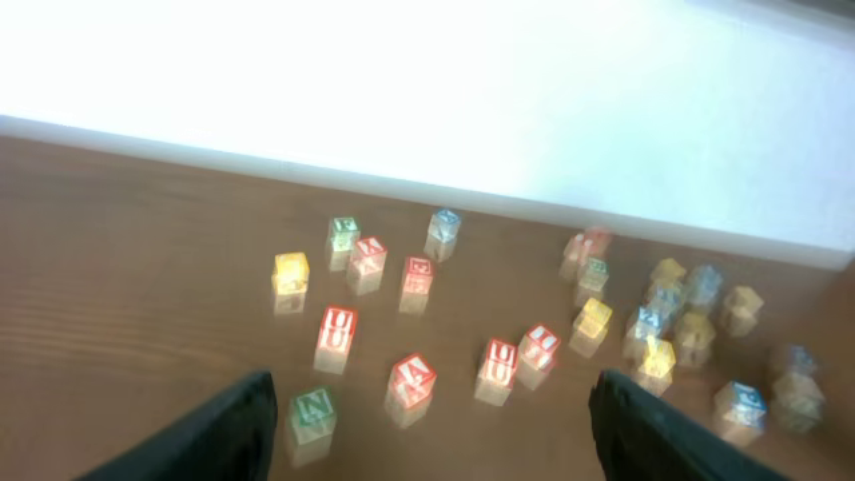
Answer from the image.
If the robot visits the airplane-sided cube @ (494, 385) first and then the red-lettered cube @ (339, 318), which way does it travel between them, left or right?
Left
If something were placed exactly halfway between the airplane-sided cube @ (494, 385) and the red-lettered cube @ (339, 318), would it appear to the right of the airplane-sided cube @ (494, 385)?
No
